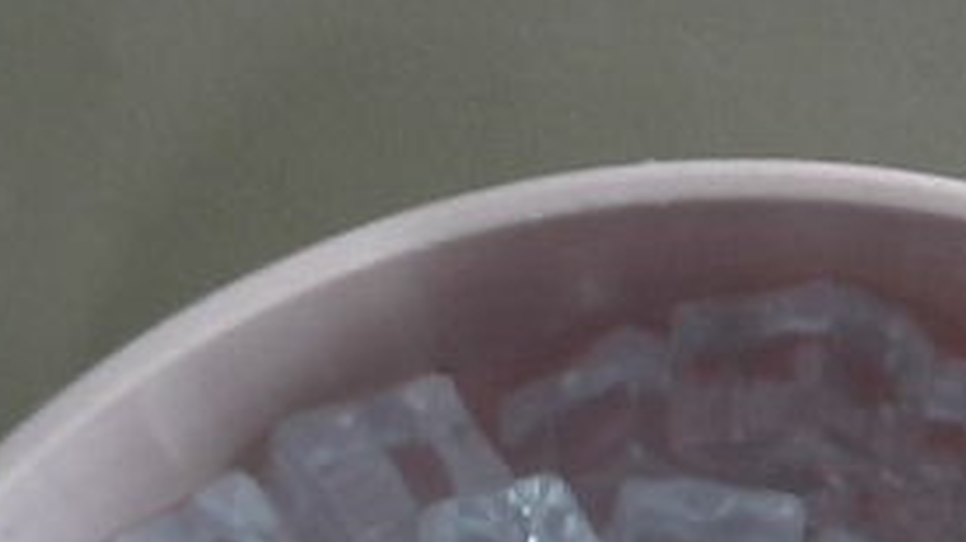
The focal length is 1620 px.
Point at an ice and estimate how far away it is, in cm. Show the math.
Position in the image: (365, 463)
Endpoints: (299, 534), (469, 423)
Apparent span = √((469 - 299)² + (534 - 423)²) = 203 px
Actual span ≈ 2.5 cm
Distance = focal length · actual span / apparent span = 1620 · 2.5 / 203 = 20.0 cm
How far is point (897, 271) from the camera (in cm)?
17.3
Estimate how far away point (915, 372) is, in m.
0.193
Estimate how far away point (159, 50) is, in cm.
24.6
